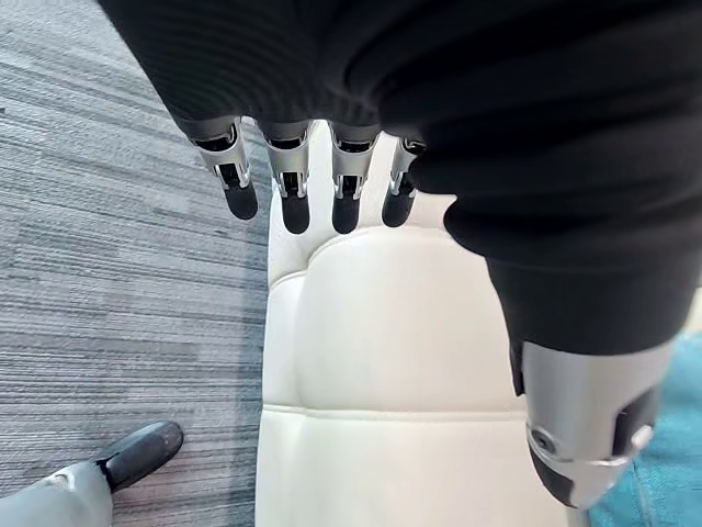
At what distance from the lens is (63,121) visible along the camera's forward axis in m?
0.58

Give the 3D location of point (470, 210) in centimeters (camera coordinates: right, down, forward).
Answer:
(2.2, -1.3, 6.7)

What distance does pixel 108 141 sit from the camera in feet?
1.98

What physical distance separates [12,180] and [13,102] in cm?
14.8

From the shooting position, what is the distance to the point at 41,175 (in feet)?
1.83

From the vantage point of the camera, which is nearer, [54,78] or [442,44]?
[442,44]

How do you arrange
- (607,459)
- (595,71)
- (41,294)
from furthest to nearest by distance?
(41,294) → (607,459) → (595,71)

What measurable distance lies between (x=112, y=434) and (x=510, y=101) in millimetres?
695

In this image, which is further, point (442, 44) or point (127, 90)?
point (127, 90)

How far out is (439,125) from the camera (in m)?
0.06

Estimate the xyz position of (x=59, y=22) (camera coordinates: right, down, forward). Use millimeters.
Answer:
(-568, -474, 615)

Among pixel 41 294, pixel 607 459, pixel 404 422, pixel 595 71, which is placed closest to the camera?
pixel 595 71

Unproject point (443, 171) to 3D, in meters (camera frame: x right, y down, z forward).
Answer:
(0.017, -0.020, 0.066)

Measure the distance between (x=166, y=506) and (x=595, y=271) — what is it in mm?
700

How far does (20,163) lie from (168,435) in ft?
1.70

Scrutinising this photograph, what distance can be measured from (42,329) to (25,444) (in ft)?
0.55

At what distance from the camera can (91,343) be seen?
21.19 inches

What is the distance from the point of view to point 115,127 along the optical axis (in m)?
0.61

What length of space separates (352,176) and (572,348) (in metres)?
0.12

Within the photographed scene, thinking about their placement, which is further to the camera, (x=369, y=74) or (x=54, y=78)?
(x=54, y=78)

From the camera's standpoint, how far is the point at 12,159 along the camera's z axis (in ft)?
1.80

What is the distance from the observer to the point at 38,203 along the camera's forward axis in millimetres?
549

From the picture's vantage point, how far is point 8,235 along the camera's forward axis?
20.71 inches
